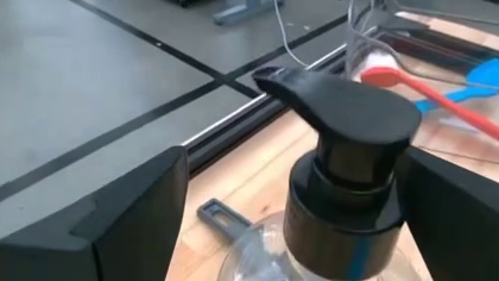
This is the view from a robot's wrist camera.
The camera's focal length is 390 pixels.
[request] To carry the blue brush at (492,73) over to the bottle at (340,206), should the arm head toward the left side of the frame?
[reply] yes
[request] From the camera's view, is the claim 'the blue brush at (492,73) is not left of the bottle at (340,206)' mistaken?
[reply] no
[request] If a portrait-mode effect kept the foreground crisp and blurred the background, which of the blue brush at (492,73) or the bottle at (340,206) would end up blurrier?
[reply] the blue brush
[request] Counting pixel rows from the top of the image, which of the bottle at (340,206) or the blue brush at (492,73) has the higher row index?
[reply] the bottle
